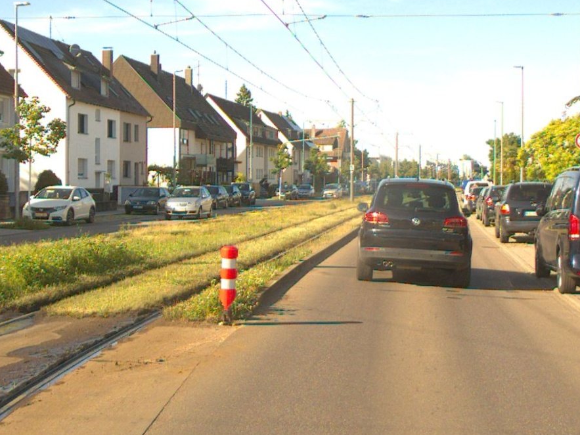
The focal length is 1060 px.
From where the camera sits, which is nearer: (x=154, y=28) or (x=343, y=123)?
(x=154, y=28)

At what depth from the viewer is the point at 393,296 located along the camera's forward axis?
1544cm

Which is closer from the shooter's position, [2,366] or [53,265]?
[2,366]

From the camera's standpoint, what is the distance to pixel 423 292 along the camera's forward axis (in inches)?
630

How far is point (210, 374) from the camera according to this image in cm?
854

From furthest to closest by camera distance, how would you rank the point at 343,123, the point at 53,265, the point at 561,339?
the point at 343,123 > the point at 53,265 > the point at 561,339

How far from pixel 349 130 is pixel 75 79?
64.5 ft

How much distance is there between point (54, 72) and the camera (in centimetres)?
6964

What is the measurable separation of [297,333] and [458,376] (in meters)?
2.62

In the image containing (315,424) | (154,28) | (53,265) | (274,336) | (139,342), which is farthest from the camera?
(154,28)

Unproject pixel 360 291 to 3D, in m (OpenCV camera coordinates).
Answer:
(1.04, 1.04, 15.87)

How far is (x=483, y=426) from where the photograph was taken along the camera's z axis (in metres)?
7.16

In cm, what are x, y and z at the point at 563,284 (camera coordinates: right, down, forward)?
(421, 97, 1665)

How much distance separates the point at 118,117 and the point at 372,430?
73545mm

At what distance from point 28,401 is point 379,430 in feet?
7.95

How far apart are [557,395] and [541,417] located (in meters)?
0.98

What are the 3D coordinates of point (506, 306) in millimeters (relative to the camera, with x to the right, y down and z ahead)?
(2933, 1148, 14647)

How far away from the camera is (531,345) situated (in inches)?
437

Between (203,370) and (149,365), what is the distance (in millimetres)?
457

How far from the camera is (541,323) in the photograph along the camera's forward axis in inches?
512

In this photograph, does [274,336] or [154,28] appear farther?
[154,28]

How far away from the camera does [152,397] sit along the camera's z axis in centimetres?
760

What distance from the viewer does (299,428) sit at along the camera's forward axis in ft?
22.6
